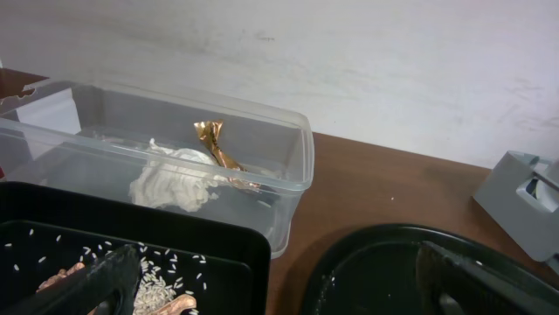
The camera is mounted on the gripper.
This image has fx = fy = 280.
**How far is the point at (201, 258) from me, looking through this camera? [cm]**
about 28.9 centimeters

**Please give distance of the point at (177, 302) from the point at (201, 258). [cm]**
about 5.5 centimeters

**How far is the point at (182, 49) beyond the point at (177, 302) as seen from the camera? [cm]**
about 32.2 centimeters

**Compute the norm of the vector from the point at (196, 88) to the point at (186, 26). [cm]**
about 12.0 centimeters

